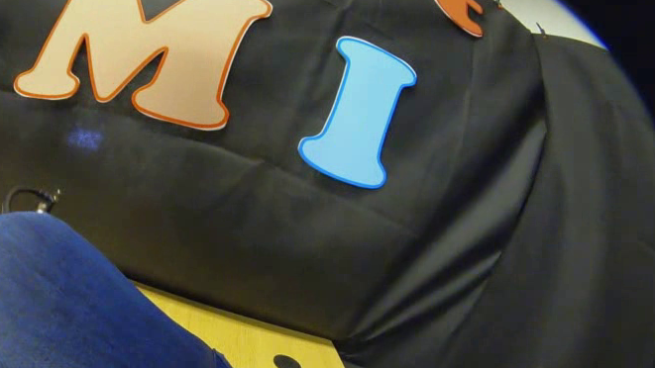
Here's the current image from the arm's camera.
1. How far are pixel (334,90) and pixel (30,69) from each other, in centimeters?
Roughly 48.7cm.
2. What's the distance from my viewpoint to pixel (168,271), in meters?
Roughly 0.445m.
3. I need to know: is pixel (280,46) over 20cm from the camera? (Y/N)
Y.
